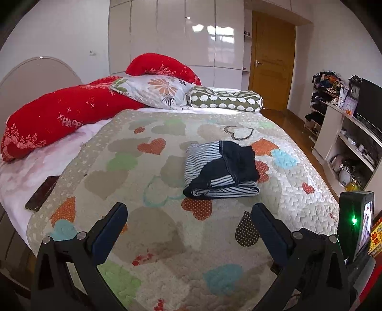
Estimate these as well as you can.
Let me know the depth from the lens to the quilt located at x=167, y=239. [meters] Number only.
0.215
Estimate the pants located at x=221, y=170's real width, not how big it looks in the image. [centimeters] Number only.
15.3
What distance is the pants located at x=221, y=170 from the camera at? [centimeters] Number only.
28.4
